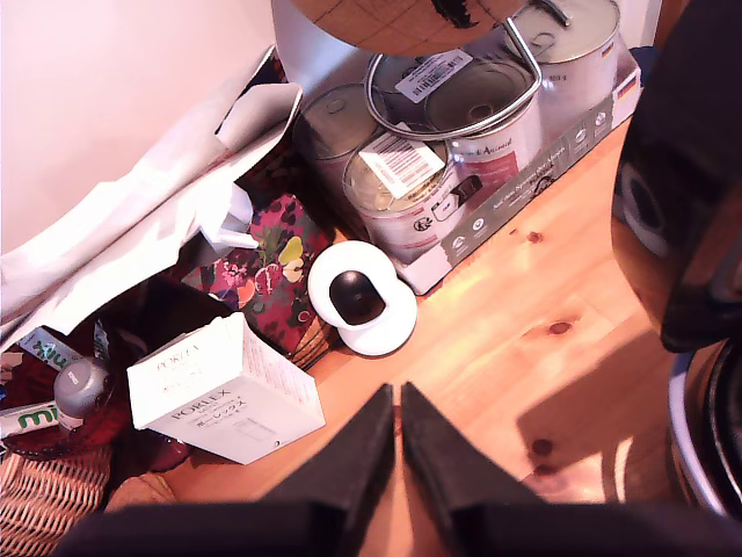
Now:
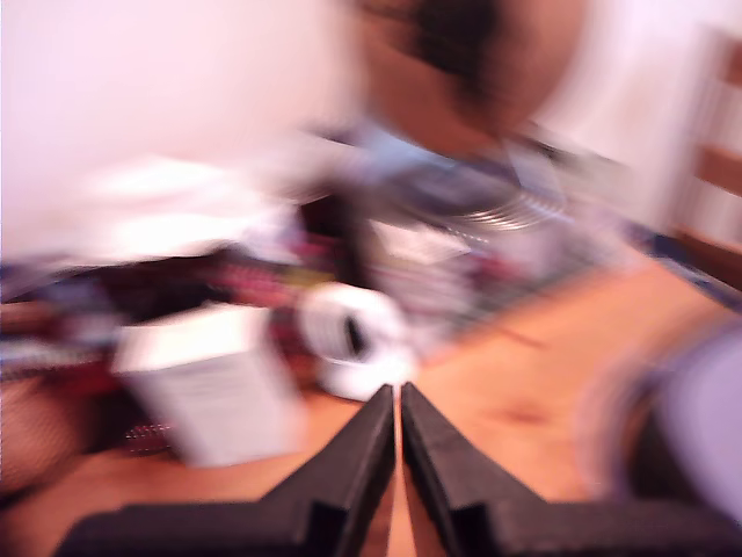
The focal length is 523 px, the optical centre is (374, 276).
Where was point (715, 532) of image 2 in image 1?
on the gripper
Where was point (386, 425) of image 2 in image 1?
on the gripper
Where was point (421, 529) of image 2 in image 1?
on the gripper
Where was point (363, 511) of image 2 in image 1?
on the gripper
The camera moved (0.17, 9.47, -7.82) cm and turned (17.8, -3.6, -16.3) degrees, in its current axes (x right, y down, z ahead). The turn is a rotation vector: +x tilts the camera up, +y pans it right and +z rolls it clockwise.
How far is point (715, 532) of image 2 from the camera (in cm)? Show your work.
Match in image 1: it moves with the camera, so can't triangulate
Estimated depth ≈ 5.2 cm
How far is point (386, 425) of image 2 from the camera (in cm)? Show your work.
Match in image 1: it moves with the camera, so can't triangulate
Estimated depth ≈ 10.7 cm
